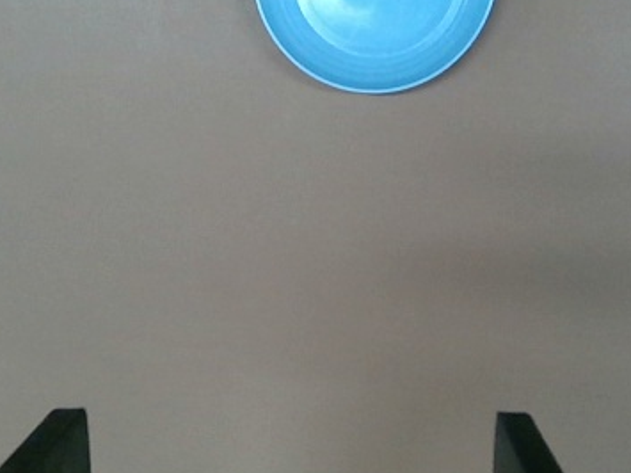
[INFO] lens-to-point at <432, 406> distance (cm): 65.7
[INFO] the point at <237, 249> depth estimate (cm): 63.2
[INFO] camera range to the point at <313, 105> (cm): 59.6
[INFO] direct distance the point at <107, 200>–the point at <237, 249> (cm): 12.6
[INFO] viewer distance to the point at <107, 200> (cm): 62.9
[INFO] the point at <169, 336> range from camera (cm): 65.8
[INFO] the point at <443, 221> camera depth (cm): 61.3
